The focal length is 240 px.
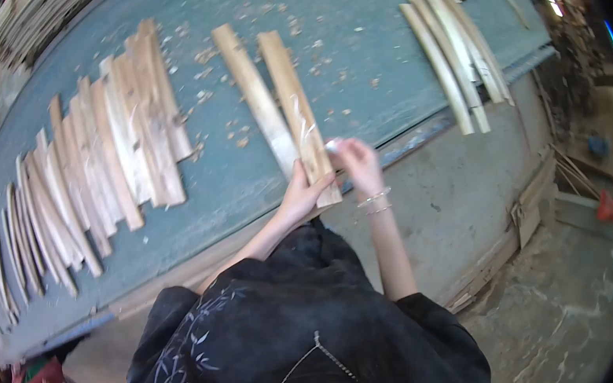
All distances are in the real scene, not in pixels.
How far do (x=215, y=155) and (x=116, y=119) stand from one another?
284 millimetres

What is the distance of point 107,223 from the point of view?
0.453 m

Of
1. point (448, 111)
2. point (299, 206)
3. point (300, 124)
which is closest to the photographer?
point (299, 206)

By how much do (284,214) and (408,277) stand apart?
0.743 ft

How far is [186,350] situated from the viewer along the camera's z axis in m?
0.153

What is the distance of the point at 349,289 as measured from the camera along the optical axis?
0.731 feet

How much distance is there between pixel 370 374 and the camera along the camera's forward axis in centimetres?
13.2

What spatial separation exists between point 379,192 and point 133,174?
0.518 metres

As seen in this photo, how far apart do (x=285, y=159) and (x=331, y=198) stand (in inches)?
5.60

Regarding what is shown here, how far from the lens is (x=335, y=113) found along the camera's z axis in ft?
1.717

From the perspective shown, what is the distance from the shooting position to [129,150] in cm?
44.7

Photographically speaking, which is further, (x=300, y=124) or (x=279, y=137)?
(x=279, y=137)

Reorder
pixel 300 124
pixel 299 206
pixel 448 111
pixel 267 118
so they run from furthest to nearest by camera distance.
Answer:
pixel 448 111, pixel 267 118, pixel 300 124, pixel 299 206

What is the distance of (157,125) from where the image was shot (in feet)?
1.455

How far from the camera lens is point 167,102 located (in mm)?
451

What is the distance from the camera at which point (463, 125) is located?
520 mm

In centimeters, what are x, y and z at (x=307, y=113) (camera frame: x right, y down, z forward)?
(0.4, -14.1, 42.0)

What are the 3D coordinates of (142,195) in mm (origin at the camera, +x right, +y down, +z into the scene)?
(-376, 6, 467)

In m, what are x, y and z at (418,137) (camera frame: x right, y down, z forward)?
(0.301, -0.143, 0.584)

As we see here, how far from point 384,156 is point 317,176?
0.262 m

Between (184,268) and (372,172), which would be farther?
(184,268)

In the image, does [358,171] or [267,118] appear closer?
[358,171]

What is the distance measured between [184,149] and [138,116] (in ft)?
0.492
